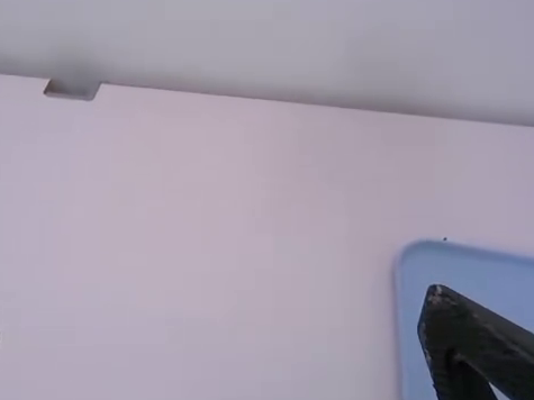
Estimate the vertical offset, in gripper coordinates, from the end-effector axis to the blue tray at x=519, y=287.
Down 0.19 metres.
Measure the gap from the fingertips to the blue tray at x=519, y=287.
Approx. 0.39 metres.
